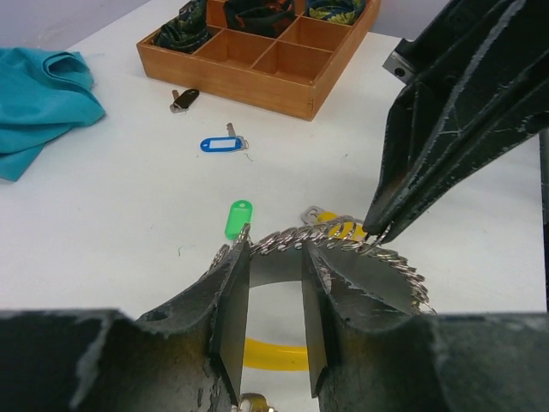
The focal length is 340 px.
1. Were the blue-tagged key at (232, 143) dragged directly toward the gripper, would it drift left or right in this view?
Right
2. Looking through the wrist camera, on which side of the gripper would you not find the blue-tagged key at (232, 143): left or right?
Right
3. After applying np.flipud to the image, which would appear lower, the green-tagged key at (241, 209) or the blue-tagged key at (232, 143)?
The blue-tagged key
